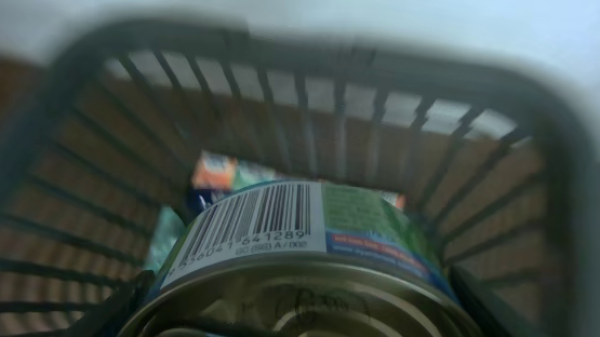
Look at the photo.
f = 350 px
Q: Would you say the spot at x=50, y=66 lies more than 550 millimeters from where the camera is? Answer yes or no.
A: No
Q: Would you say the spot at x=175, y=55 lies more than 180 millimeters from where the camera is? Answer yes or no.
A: Yes
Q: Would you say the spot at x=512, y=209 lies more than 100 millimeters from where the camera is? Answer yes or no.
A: Yes
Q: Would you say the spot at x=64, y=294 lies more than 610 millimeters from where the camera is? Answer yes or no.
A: No
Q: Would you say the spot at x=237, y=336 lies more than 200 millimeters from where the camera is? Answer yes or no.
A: No
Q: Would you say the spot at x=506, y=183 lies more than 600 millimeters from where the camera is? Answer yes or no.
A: No
